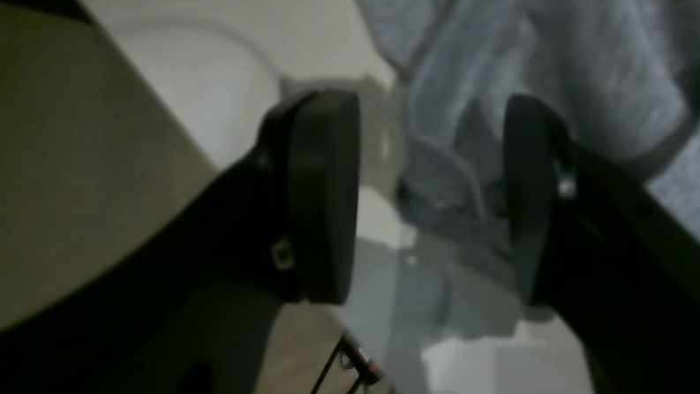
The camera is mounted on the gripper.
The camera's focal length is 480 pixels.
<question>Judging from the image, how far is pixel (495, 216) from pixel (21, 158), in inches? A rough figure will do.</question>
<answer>46 in</answer>
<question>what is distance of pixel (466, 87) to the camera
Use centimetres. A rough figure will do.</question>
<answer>17 cm</answer>
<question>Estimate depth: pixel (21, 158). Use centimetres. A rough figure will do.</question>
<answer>108 cm</answer>
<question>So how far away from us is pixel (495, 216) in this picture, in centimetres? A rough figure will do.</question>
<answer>17 cm</answer>
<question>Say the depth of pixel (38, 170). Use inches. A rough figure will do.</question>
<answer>42 in</answer>
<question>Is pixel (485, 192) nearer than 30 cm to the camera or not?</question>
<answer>yes</answer>
